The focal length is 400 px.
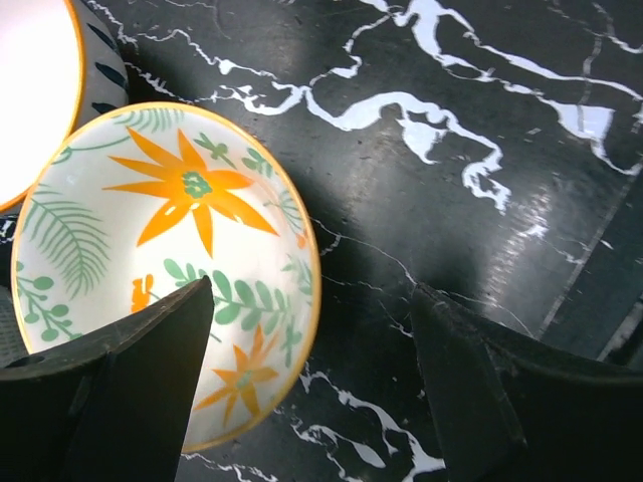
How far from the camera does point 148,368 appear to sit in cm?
9.3

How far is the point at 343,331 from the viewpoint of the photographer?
174 mm

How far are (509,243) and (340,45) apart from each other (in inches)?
4.37

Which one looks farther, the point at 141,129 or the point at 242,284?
the point at 242,284

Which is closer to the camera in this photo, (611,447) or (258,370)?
(611,447)

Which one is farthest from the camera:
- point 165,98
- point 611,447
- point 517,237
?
point 165,98

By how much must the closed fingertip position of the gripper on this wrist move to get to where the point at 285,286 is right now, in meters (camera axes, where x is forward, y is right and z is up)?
(0.009, -0.010, 0.002)

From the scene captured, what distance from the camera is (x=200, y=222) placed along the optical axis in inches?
6.96

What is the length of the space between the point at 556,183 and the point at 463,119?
0.04m

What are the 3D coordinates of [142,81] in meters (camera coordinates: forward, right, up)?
(0.196, -0.086, 0.081)

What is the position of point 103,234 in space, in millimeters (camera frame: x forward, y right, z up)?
(170, -91, 4)

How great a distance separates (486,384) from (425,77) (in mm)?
130

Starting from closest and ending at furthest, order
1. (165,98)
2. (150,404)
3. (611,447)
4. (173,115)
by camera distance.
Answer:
1. (611,447)
2. (150,404)
3. (173,115)
4. (165,98)

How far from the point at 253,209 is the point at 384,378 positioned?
0.09m

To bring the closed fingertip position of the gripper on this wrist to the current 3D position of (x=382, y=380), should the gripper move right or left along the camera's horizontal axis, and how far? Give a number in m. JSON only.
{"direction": "right", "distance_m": 0.031}

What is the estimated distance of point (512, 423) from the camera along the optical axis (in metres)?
0.07

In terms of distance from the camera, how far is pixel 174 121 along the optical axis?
13.5 centimetres

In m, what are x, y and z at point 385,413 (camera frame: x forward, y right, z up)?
(0.170, 0.031, -0.074)

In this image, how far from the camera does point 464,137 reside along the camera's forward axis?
0.16 meters

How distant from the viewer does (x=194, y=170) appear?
0.537 ft

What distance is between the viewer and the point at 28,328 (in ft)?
0.48

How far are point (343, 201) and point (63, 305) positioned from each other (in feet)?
0.40

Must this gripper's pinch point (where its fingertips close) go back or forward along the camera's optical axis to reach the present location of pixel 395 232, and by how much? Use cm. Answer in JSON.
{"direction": "forward", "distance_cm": 1.9}

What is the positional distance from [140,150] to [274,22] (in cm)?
8.7

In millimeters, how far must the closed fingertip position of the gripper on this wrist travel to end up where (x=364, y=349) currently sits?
43

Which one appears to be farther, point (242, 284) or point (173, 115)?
point (242, 284)

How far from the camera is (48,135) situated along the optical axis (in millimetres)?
149
